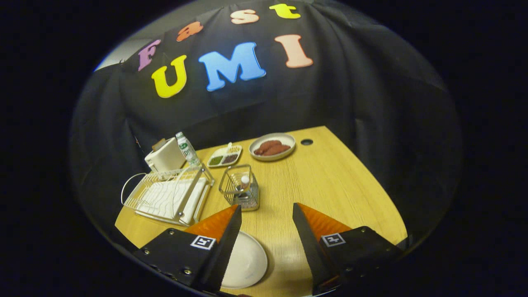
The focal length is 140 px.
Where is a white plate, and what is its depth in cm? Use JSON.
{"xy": [283, 137], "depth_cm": 62.2}
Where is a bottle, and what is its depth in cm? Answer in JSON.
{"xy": [184, 143], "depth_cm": 51.6}
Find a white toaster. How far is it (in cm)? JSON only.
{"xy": [166, 160], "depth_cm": 48.9}
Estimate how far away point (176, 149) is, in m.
0.584
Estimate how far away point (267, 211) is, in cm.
31.2
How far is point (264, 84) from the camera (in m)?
0.624
